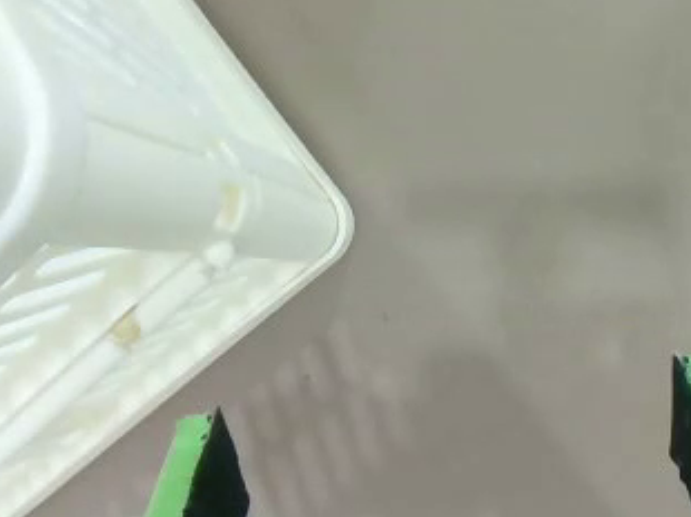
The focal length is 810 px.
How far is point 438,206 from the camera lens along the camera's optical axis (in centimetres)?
23.9

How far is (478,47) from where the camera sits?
24.1cm

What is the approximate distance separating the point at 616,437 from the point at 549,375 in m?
0.028

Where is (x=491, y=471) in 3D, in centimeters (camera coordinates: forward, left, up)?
(23.3, -4.2, -6.4)

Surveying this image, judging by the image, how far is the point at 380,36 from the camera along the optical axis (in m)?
0.243

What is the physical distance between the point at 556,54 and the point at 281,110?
0.086 m

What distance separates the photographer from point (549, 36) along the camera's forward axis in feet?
0.782

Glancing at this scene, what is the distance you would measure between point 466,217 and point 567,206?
0.100ft

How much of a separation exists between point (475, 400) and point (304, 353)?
53 mm

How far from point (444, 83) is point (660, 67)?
69 millimetres

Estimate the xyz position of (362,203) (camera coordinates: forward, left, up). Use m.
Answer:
(0.238, -0.005, 0.016)

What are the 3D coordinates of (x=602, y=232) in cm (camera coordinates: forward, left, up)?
(23.3, -7.7, 0.7)

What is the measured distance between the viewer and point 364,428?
0.781ft

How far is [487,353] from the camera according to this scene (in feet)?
0.771

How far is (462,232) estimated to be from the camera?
23.8cm

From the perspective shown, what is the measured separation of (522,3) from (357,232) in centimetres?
8.9

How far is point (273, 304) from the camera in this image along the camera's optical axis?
0.233 metres

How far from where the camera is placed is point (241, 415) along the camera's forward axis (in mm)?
237
